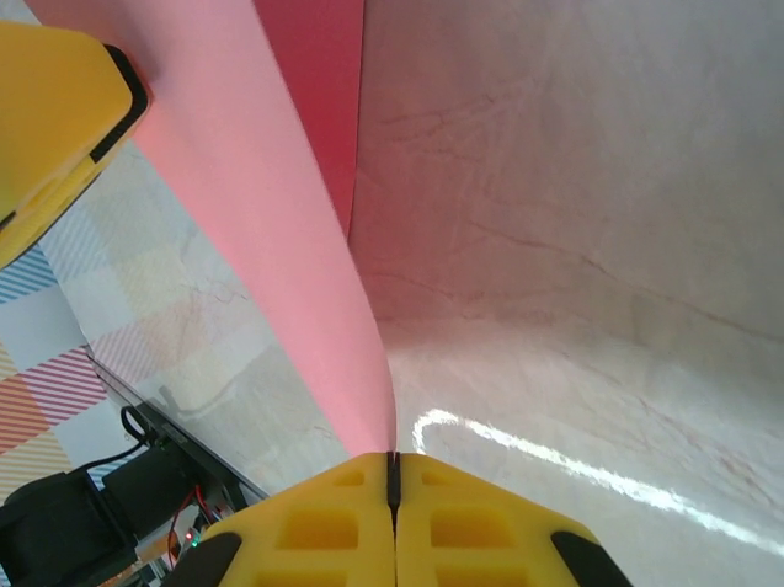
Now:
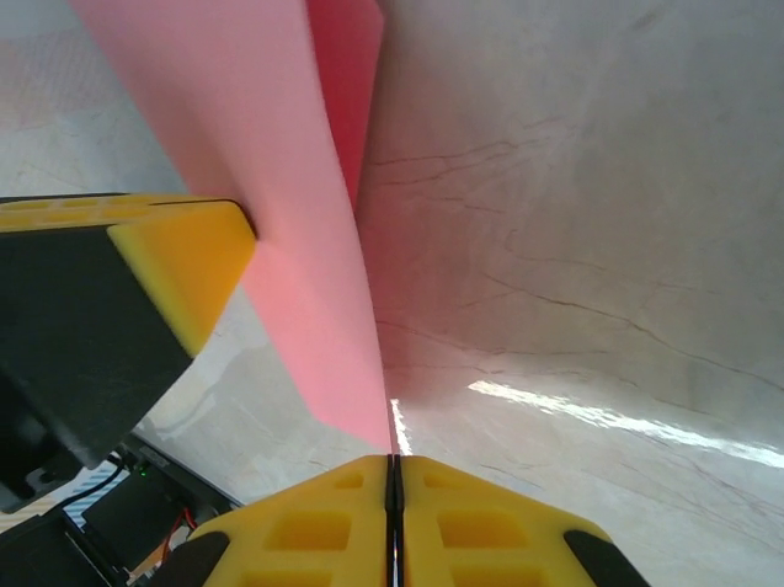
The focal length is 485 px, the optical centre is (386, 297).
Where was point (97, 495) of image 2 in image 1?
[118, 463]
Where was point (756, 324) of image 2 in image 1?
[683, 252]
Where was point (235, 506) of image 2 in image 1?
[244, 489]
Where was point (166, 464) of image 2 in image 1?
[185, 441]
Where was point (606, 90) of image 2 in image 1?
[561, 47]
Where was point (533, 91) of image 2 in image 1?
[507, 51]
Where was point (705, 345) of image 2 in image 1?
[645, 276]
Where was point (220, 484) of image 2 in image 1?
[233, 461]
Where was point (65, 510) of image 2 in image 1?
[88, 472]
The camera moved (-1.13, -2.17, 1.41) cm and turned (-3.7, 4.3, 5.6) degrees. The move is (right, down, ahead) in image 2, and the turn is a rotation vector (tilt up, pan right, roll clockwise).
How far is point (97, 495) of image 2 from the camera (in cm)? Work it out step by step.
In image 1: (118, 463)
Lens distortion: small
Corrected for the turn = (118, 463) rotated by (3.7, -4.3, -5.6) degrees = (92, 463)
Disparity in y = 463 − 495 = -32 px
Pixels from centre = 463 − 297 = 166 px
Depth = (focal length × move down − pixels from centre × move ahead) ÷ disparity = (485 × (-2.17) − 166 × 1.41) ÷ (-32) = (-1052.45 − 234.06) ÷ (-32) = -1286.51 ÷ (-32) = 40.2 cm
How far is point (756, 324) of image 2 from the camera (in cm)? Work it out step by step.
In image 1: (683, 252)
Lens distortion: small
Corrected for the turn = (683, 252) rotated by (3.7, -4.3, -5.6) degrees = (631, 196)
Disparity in y = 196 − 324 = -128 px
Pixels from centre = 196 − 297 = -101 px
Depth = (focal length × move down − pixels from centre × move ahead) ÷ disparity = (485 × (-2.17) − (-101) × 1.41) ÷ (-128) = (-1052.45 − (-142.41)) ÷ (-128) = -910.04 ÷ (-128) = 7.1 cm
